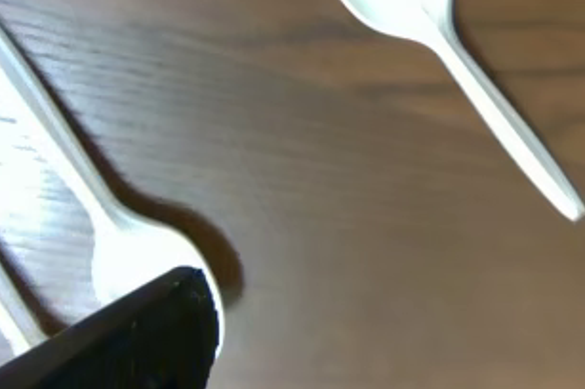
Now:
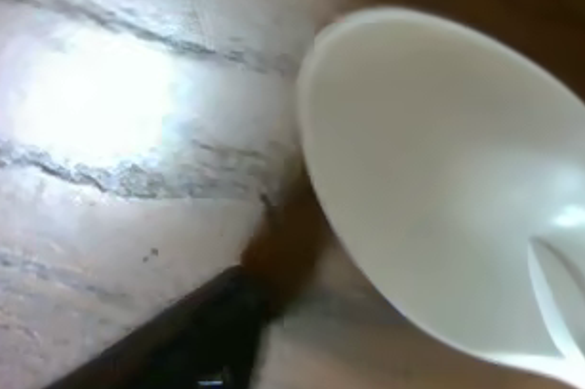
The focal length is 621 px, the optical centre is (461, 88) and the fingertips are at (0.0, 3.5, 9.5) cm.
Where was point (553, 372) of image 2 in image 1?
[414, 38]
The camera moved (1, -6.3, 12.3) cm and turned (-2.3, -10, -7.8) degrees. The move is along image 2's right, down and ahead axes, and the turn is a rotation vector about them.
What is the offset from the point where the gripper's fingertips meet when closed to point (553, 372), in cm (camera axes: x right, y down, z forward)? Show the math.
Match in image 1: (414, 38)
Lens distortion: small
Without the rotation = (414, 38) rotated by (2.3, 10, 7.8) degrees = (531, 14)
Shift in y = 14 - 372 = -358 px
Pixels from centre = 14 - 88 = -74 px
Depth = (focal length * move down - pixels from centre * move ahead) / shift = (621 * (-6.3) - (-74) * 12.3) / (-358) = (-3912.3 - (-910.2)) / (-358) = -3002.1 / (-358) = 8.4 cm
Right of the camera = (x - centre x) * depth / focal length = (553 - 461) * 8.4 / 621 = 1.2 cm
Down from the camera = (y - centre y) * depth / focal length = (372 - 88) * 8.4 / 621 = 3.8 cm
From the fingertips = (right, down, depth) - fingertips = (1.2, 3.8, 8.4) - (0.0, 3.5, 9.5) = (1.2, 0.3, -1.1) cm
Is that point where the fingertips would close? yes
